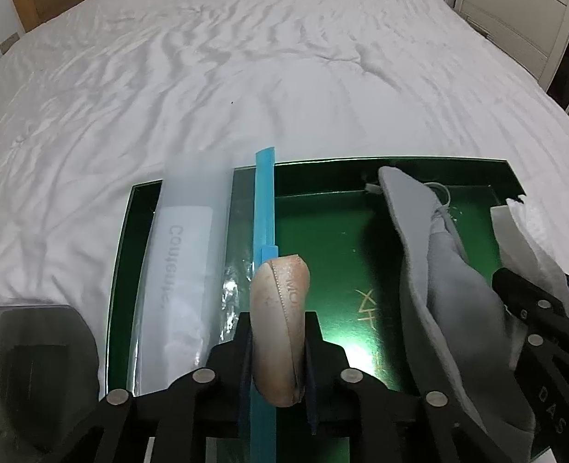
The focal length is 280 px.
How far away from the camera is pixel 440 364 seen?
0.344 ft

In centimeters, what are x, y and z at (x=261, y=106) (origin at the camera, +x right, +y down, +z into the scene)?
(-2.0, -11.8, 25.1)

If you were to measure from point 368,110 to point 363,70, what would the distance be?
9.5cm

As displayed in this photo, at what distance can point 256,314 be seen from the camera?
101mm

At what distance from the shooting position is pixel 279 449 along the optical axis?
11.9cm

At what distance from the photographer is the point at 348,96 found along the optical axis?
26.1cm

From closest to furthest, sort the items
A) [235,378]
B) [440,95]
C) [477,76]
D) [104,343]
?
1. [235,378]
2. [104,343]
3. [440,95]
4. [477,76]

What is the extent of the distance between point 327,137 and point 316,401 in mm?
203

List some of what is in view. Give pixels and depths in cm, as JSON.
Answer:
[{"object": "shallow green box", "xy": [332, 169], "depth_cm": 18.7}, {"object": "tan soft insole", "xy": [279, 308], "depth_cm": 9.8}, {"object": "grey insole", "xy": [421, 262], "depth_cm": 14.0}, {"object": "blue strip", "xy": [265, 216], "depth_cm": 15.8}, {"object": "white wrinkled bed sheet", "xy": [227, 77], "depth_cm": 28.7}]

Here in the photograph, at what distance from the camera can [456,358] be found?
0.114m

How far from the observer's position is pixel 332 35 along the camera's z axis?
36.4cm

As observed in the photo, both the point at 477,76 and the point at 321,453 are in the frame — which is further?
the point at 477,76

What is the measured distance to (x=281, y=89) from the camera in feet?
0.873

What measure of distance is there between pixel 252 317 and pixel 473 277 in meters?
0.120

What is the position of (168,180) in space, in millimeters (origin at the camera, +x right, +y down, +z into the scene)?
(-71, -32, 163)

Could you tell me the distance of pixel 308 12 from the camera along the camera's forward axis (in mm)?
445

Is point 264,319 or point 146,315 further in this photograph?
point 146,315

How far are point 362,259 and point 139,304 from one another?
134mm
